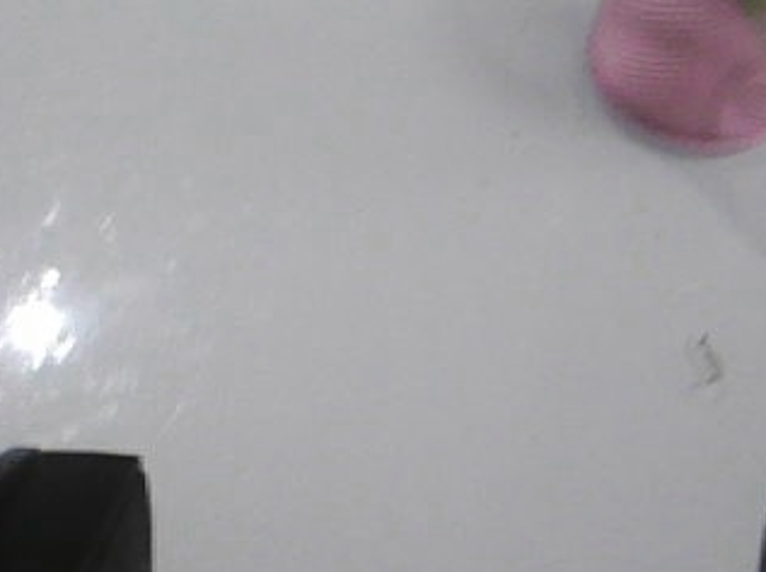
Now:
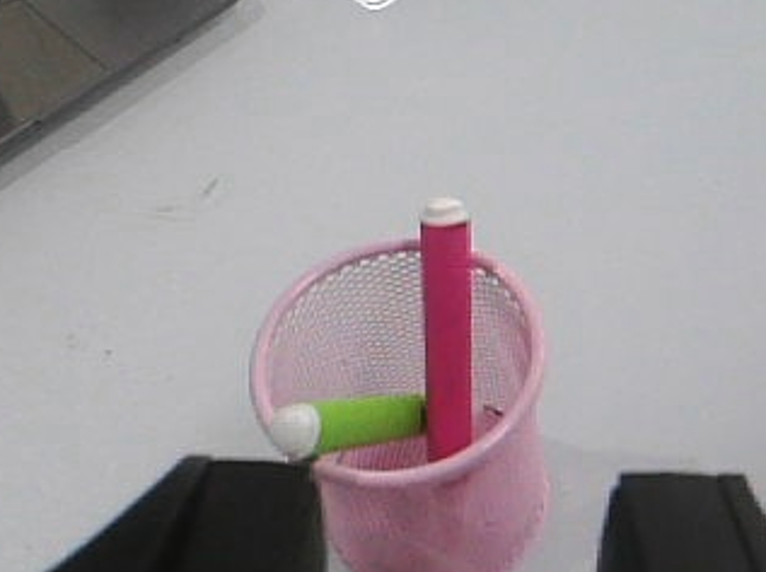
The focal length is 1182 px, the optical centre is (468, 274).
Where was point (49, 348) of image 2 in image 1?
out of view
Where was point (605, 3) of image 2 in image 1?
out of view
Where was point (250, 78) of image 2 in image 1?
out of view
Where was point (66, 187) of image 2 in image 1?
out of view
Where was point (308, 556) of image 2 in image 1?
on the gripper
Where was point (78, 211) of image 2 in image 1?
out of view
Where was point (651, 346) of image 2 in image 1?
out of view
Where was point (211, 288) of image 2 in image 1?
out of view
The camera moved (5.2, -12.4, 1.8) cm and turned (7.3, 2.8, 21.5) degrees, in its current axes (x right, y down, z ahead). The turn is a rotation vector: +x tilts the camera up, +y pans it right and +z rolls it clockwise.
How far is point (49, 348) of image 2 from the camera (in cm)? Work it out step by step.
In image 1: out of view, so can't triangulate
Estimated depth ≈ 49.3 cm
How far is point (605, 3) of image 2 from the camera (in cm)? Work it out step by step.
In image 1: out of view, so can't triangulate
Estimated depth ≈ 57.9 cm
